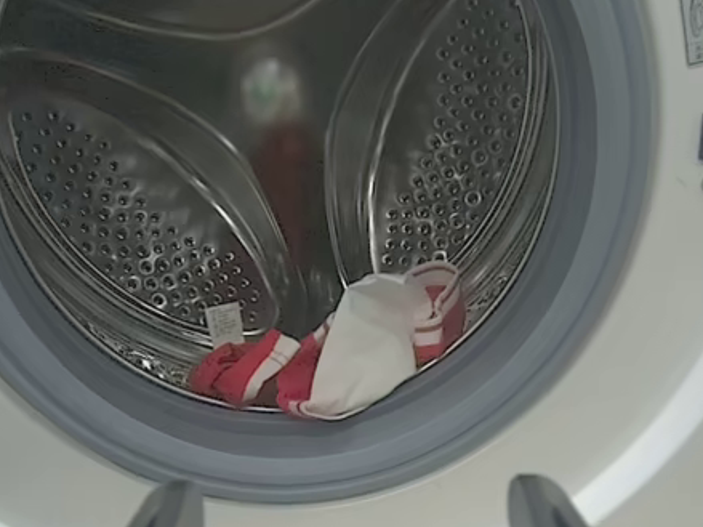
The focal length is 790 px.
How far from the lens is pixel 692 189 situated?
0.367 m

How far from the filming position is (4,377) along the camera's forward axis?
1.163ft

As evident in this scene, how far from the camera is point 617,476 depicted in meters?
0.401

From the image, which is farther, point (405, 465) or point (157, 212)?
point (157, 212)

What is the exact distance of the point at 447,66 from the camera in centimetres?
62.2

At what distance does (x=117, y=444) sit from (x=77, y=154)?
0.388 m

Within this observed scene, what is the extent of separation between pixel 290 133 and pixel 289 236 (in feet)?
0.289

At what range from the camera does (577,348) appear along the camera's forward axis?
0.381 metres

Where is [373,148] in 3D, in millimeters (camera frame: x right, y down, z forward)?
(19, -91, 666)

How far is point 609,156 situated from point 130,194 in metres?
0.466

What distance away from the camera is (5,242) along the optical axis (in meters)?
0.356

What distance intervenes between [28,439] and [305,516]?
0.145 meters

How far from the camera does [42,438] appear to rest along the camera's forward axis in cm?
36.8

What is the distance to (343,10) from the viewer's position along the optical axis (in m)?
0.634

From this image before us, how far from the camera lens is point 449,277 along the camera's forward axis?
47.9cm

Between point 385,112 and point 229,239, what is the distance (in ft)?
0.591

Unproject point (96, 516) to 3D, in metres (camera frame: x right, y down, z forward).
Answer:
(-0.131, 0.130, 0.383)

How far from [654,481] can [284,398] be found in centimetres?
20.4

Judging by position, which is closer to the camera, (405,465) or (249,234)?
(405,465)

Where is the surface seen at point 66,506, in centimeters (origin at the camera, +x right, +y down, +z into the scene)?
(-14.5, 12.3, 38.0)

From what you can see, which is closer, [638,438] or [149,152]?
[638,438]
